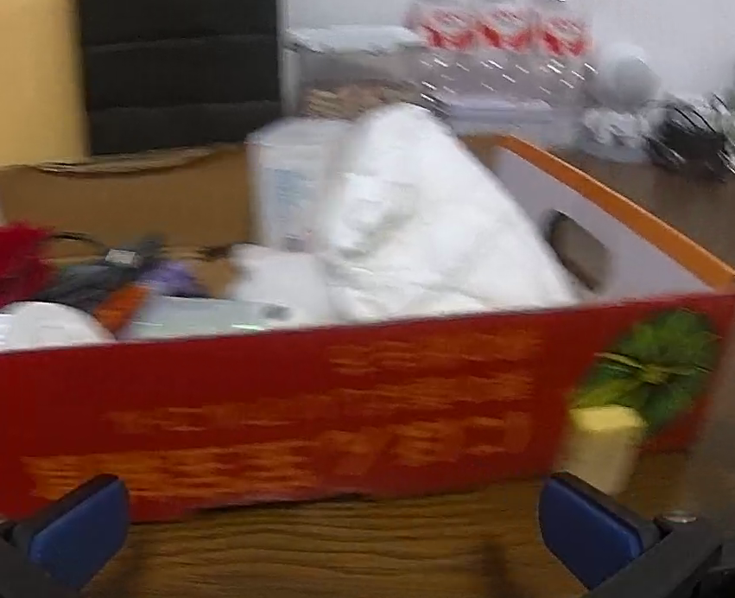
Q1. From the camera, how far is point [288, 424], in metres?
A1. Roughly 0.178 metres from the viewpoint.

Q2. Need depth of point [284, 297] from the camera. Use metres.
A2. The camera is 0.246 metres from point [284, 297].

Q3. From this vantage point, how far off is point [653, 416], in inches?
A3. Point [653, 416] sits about 8.3 inches away.

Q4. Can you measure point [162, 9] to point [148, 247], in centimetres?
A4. About 34.3 centimetres, straight-line.

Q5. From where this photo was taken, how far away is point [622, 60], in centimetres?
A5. Maybe 61.5 centimetres.

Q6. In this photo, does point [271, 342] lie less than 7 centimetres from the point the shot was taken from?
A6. no

